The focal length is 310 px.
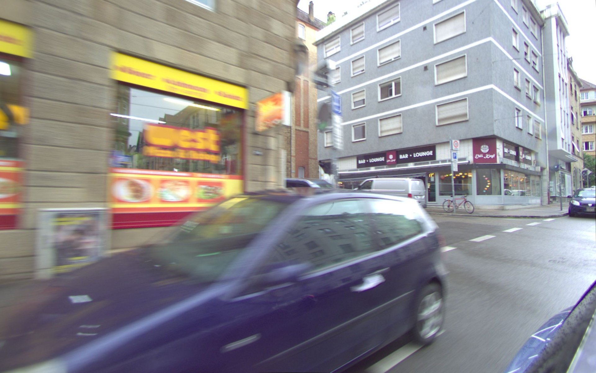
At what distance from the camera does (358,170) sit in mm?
25623

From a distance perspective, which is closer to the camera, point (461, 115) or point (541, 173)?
point (461, 115)

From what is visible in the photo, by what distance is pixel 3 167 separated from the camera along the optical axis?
4635mm

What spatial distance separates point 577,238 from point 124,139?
12.0 metres

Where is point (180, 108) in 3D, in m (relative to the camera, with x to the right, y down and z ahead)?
(-3.63, -2.28, 9.83)

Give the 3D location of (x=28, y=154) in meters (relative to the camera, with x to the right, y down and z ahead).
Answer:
(-4.00, -0.42, 4.64)

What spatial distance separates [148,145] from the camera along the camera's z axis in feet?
19.5

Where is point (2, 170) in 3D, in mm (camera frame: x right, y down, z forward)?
(-4394, -185, 4648)

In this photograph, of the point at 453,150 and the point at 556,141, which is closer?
the point at 453,150

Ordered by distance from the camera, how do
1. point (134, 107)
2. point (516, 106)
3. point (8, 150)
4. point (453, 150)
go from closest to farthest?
point (8, 150), point (134, 107), point (453, 150), point (516, 106)

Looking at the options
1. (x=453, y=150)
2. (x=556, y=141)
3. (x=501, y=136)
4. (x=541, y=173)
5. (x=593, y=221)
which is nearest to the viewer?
(x=593, y=221)

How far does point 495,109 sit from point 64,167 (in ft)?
68.6

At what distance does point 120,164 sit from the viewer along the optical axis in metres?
5.65

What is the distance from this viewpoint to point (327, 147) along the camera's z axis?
28.7m

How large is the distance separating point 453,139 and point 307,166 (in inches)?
755

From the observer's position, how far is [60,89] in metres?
4.91

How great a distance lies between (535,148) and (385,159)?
1167 cm

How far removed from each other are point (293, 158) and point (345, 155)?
8100 mm

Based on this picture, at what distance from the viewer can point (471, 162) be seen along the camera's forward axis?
19078 mm

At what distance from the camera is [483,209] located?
1808 centimetres

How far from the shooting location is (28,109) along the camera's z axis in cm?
465

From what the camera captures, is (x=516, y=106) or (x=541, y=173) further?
(x=541, y=173)

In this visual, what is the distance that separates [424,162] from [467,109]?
4157 mm
